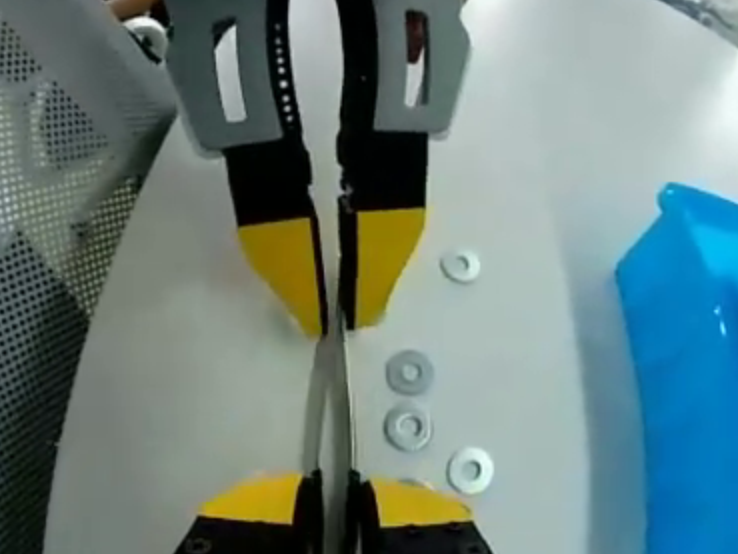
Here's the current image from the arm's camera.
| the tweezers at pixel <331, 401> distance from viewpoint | 135 millimetres |
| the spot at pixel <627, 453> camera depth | 133 millimetres |
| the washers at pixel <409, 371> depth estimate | 143 millimetres |
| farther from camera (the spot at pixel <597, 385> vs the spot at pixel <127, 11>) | The spot at pixel <127, 11> |
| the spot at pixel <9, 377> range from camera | 122 millimetres |
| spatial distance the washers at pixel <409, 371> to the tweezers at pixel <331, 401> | 29 millimetres |
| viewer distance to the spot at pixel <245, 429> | 127 millimetres |
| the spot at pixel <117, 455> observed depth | 115 millimetres |
